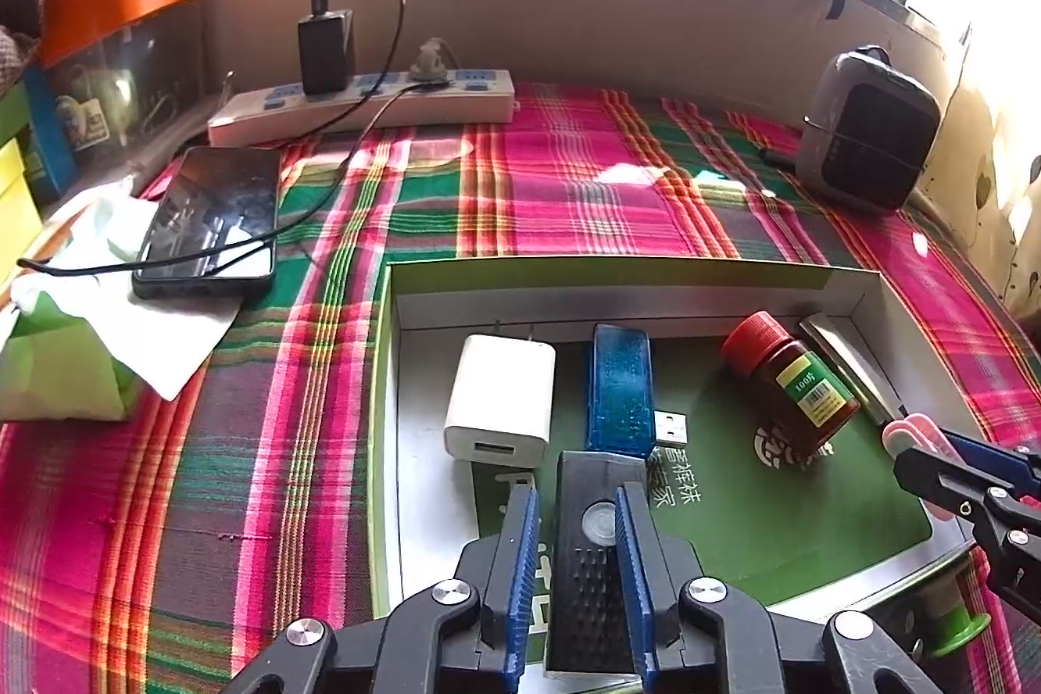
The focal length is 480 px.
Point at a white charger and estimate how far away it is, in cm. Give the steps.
Pixel: (501, 400)
Opposite edges: (491, 464), (511, 338)
Span in pixels = sqrt((511 - 491)^2 + (464 - 338)^2) = 128 px
Physical span: about 4.3 cm
Depth = focal length * physical span / span in pixels = 480 * 4.3 / 128 = 16.1 cm
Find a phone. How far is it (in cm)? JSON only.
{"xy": [210, 223], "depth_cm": 18.9}
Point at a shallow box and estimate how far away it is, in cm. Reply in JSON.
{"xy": [620, 277], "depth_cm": 19.0}
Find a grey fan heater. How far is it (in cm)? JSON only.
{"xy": [871, 133], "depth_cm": 29.5}
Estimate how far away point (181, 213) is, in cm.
18.3
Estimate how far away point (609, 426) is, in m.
0.16
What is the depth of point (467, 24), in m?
0.39
